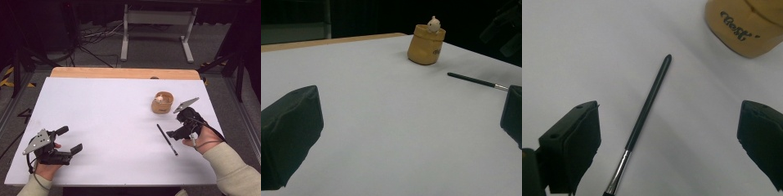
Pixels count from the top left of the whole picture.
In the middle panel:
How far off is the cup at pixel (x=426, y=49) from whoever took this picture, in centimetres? ~41 cm
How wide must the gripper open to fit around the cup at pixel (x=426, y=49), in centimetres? ~7 cm
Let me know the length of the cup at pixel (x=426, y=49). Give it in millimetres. ~102 mm
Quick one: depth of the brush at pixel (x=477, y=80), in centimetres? ~40 cm
